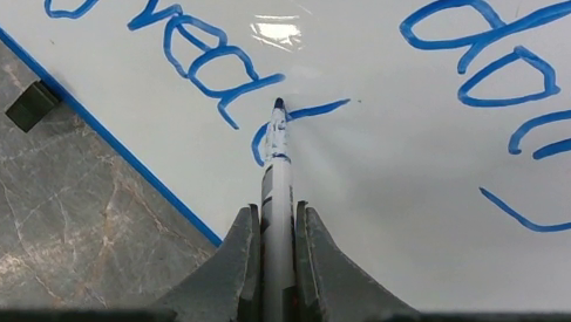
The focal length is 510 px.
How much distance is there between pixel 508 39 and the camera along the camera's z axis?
14.8cm

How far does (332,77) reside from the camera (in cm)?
17.5

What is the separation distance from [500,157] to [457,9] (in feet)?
0.175

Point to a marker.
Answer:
[277,165]

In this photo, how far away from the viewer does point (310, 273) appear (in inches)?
3.64

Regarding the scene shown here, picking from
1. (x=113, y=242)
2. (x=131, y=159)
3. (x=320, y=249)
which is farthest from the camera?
(x=113, y=242)

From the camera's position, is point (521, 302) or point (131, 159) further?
point (131, 159)

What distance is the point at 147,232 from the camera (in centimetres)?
26.5

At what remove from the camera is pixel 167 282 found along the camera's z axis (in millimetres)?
271

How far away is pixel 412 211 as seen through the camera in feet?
0.644

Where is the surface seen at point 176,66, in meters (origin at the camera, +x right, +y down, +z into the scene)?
(-0.042, -0.037, 0.196)

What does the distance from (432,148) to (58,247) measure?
0.192 m

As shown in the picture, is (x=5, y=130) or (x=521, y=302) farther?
(x=5, y=130)

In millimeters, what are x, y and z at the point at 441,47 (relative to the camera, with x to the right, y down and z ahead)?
(48, -35, 156)

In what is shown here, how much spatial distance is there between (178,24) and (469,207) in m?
0.126

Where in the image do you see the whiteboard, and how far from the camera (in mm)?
[402,206], 196 mm

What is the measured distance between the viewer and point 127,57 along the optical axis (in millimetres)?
203

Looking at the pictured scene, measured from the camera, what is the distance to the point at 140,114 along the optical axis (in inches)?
8.56

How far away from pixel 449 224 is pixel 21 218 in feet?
0.668
